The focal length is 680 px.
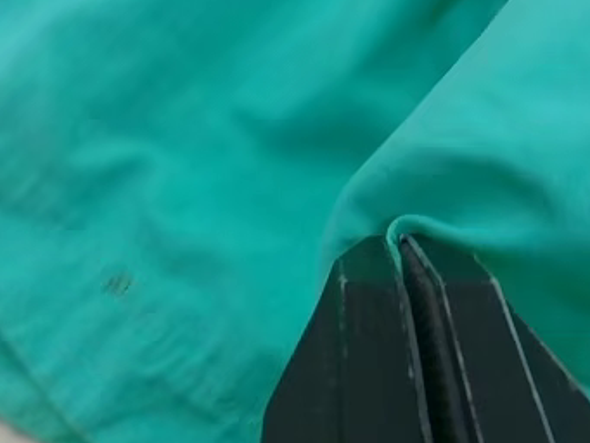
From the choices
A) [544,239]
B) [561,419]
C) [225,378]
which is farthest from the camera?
[225,378]

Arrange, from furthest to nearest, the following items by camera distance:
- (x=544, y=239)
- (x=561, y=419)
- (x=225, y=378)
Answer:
(x=225, y=378) → (x=544, y=239) → (x=561, y=419)

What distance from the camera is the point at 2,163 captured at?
14.9 centimetres

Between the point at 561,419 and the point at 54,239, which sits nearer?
the point at 561,419

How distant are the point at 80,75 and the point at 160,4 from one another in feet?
0.076

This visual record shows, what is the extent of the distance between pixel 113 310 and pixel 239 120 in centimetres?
4.6

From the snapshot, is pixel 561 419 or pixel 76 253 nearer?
pixel 561 419

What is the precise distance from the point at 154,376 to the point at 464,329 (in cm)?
7.5

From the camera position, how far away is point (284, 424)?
0.206ft

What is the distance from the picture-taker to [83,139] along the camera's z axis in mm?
147

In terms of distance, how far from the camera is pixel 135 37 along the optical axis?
149 mm

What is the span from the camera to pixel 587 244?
0.271ft

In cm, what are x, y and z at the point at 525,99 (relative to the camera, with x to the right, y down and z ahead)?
(3.1, -1.6, 9.1)

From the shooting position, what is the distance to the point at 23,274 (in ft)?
0.473

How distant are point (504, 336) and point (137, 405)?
81 mm

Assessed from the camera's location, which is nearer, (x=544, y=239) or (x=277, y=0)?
(x=544, y=239)

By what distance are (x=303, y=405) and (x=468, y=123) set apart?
4.5cm

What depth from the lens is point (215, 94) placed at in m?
0.146

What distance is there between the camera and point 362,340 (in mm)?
68

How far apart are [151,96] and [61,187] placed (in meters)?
0.027

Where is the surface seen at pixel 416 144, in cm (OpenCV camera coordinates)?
(1.6, -1.0, 9.1)

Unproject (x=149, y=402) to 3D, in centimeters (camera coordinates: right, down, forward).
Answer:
(-2.7, 3.3, 12.7)

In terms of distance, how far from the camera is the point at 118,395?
12.9cm
